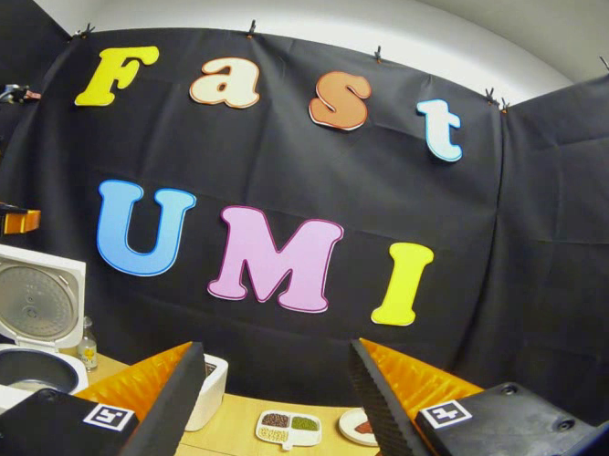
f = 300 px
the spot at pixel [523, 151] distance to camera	891 mm
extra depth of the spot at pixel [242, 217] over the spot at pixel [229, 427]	310 mm
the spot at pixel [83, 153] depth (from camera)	739 mm
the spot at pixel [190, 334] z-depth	802 mm
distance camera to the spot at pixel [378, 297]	879 mm
